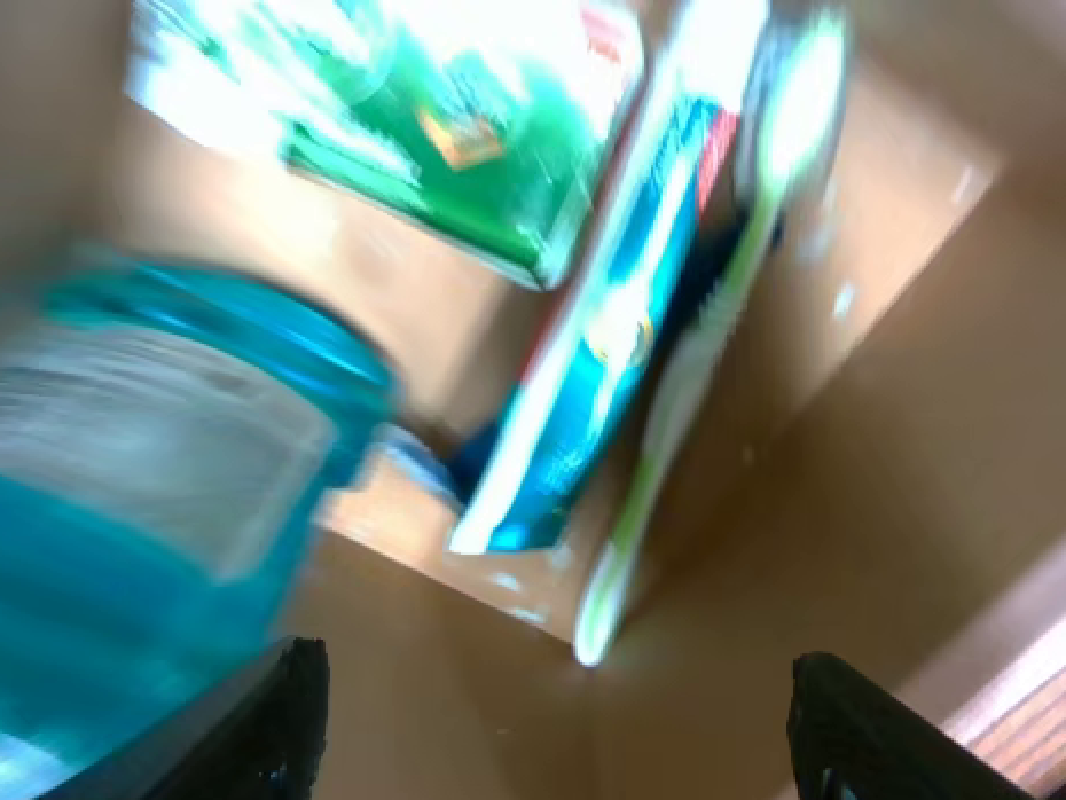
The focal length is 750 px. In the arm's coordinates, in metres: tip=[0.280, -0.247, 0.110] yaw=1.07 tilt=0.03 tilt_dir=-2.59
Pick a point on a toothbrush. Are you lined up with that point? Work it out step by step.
Toothbrush: at (798, 79)
Spot straight below the gripper: (564, 352)
Gap right in the image ≈ 0.052 m
Gap up in the image ≈ 0.069 m
Image right, in the arm's axes = (cos(yaw), sin(yaw)) = (cos(1.07), sin(1.07)) = (0.480, 0.877)
Image up, in the arm's axes = (-sin(yaw), cos(yaw)) = (-0.877, 0.480)
Move = gap right × image right + gap up × image up = 0.052 × (0.480, 0.877) + 0.069 × (-0.877, 0.480) = (-0.036, 0.079) m
New position = tip + move = (0.280, -0.247) + (-0.036, 0.079) = (0.244, -0.168) m
Distance to move = √((-0.036)² + 0.079²) = 0.087 m
Lined up (within 0.02 m)? 0.087 ≥ 0.02, so no
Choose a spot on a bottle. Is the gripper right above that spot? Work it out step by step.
Bottle: at (65, 505)
Spot straight below the gripper: (564, 352)
Gap right in the image ≈ -0.076 m
Gap up in the image ≈ 0.010 m (as if seen from straight overhead; perspective puts the point's pixel below the landing spot)
Image right, in the arm's axes = (cos(yaw), sin(yaw)) = (cos(1.07), sin(1.07)) = (0.480, 0.877)
Image up, in the arm's axes = (-sin(yaw), cos(yaw)) = (-0.877, 0.480)
Move = gap right × image right + gap up × image up = -0.076 × (0.480, 0.877) + 0.010 × (-0.877, 0.480) = (-0.045, -0.062) m
New position = tip + move = (0.280, -0.247) + (-0.045, -0.062) = (0.235, -0.309) m
Distance to move = √((-0.045)² + (-0.062)²) = 0.077 m
Lined up (within 0.02 m)? 0.077 ≥ 0.02, so no
